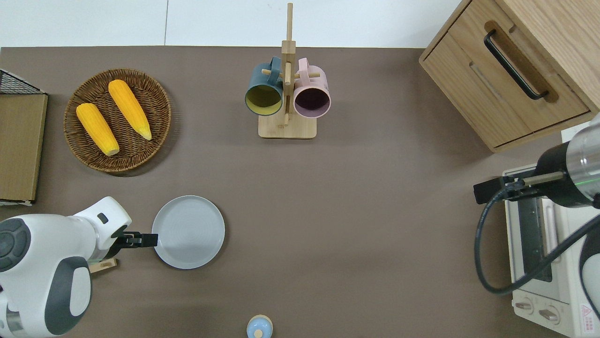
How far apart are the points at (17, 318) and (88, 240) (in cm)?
13.5
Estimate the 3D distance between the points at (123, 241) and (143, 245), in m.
0.038
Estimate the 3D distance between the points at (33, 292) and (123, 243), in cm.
21.2
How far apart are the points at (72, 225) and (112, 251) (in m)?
0.131
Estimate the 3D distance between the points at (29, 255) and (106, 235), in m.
0.141
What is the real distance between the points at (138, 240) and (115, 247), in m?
0.048
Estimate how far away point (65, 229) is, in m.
0.488
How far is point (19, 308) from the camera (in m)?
0.430
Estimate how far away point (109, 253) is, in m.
0.616
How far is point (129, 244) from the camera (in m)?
0.664
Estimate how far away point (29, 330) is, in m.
0.437
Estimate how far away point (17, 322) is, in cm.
43.3
